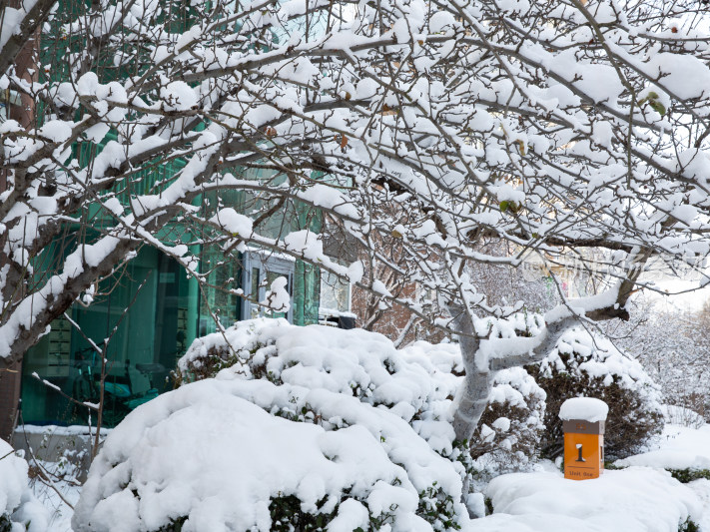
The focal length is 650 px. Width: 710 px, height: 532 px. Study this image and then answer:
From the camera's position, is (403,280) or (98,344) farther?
(98,344)

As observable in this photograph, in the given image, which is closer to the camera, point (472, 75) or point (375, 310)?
point (472, 75)

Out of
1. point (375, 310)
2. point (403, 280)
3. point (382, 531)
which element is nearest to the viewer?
point (382, 531)

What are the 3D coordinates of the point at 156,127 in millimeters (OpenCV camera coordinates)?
(-1339, -935, 4348)

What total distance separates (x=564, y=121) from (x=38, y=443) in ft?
24.4

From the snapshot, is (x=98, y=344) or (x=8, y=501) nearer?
(x=8, y=501)

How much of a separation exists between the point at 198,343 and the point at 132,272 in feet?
8.57

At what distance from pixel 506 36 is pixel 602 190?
117cm

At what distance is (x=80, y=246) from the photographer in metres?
3.80

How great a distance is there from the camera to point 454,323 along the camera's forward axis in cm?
587

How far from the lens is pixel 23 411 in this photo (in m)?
8.89

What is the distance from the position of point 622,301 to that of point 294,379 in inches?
104

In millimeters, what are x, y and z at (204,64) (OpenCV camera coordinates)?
(-793, -1060, 3399)

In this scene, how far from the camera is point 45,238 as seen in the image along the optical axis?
410cm

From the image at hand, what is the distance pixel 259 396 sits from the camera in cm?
410

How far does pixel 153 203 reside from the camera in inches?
152

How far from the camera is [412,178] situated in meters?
4.16

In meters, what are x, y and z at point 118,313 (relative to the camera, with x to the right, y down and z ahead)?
(-3.64, 0.74, 9.91)

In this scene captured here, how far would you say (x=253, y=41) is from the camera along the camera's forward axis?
4695 mm

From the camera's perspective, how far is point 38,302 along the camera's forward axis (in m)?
3.92

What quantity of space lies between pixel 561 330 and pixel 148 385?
688cm

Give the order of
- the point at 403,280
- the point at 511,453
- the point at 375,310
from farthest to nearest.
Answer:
the point at 375,310 > the point at 511,453 > the point at 403,280

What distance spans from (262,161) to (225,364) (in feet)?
6.79
